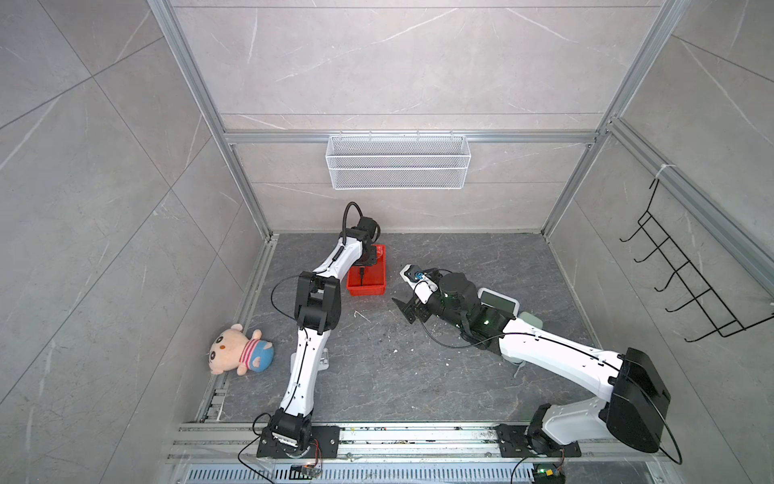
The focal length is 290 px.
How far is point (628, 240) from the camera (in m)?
0.832
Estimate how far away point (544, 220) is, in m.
1.240
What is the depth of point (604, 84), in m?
0.842
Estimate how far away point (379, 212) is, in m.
1.193
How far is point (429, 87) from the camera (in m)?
0.837
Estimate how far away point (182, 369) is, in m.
0.794
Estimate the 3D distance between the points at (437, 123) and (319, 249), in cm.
63.8
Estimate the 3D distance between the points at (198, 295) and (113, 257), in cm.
27.9
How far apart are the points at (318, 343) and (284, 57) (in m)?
0.745
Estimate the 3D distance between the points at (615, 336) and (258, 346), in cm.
108.5
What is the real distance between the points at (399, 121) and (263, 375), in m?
0.868
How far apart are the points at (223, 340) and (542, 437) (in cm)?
85.9
